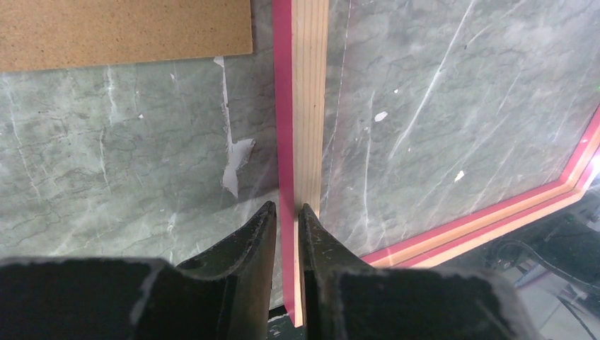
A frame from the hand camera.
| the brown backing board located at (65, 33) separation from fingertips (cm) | 10.5 |
